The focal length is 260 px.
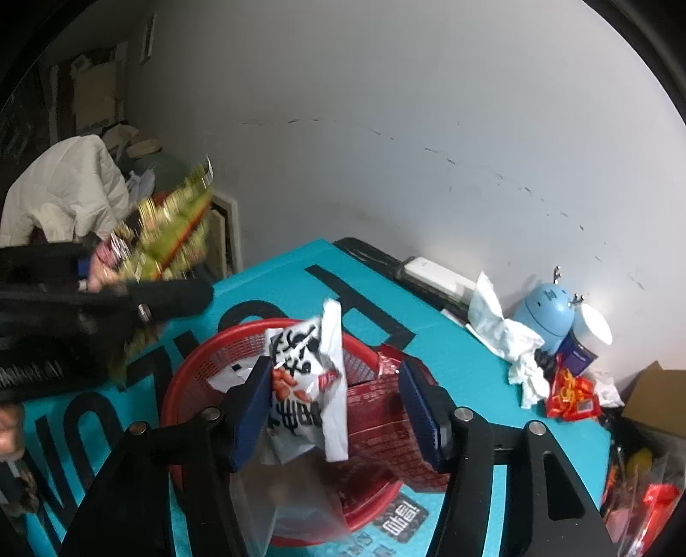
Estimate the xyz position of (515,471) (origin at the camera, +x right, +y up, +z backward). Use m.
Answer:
(0.054, -0.055, -0.053)

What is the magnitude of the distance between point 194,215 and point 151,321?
0.045 metres

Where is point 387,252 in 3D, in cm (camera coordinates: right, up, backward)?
(9.0, 7.2, -46.7)

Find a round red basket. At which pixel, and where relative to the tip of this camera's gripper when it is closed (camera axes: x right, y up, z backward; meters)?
[188,372], offset (-0.114, -0.024, -0.041)

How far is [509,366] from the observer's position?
10.81 inches

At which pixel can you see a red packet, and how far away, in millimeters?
(377, 415), 112 millimeters

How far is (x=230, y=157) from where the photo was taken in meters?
0.664

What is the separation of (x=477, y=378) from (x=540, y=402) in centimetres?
10.3

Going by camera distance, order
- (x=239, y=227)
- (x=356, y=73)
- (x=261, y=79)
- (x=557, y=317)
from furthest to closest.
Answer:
(x=239, y=227)
(x=261, y=79)
(x=356, y=73)
(x=557, y=317)

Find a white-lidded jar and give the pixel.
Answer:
(588, 334)

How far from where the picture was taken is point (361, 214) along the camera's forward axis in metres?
0.469

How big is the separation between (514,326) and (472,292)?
8.5 cm

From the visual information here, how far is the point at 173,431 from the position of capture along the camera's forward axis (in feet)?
0.208

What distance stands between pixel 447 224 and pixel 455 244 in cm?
3.3

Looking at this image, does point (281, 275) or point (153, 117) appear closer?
point (281, 275)

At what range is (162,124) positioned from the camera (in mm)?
942

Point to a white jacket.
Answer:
[64,189]

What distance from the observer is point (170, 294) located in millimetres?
88

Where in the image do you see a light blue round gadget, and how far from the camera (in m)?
[548, 313], 0.250 m

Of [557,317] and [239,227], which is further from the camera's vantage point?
[239,227]

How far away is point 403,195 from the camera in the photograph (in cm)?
39.7

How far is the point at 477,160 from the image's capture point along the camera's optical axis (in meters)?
0.295
